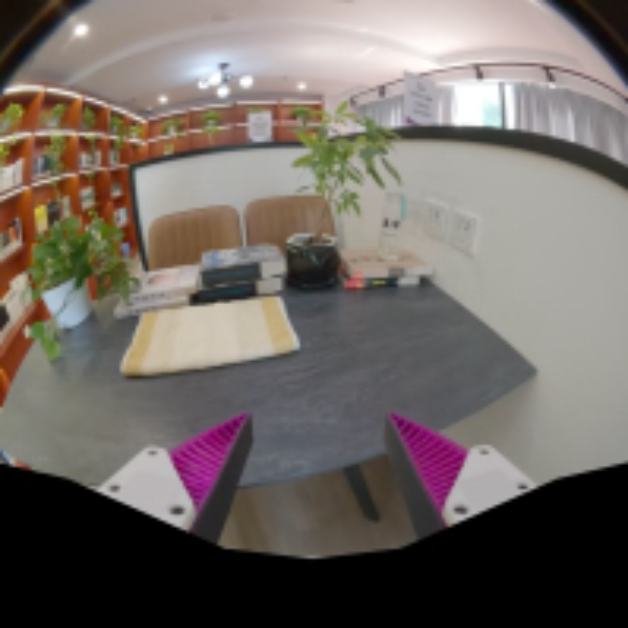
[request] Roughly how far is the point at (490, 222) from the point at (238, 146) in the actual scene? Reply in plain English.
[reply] Straight line: 144.7 centimeters.
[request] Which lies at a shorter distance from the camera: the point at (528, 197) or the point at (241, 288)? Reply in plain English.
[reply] Closer: the point at (528, 197)
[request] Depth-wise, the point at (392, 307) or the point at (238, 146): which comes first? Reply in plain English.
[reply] It looks like the point at (392, 307) is nearer.
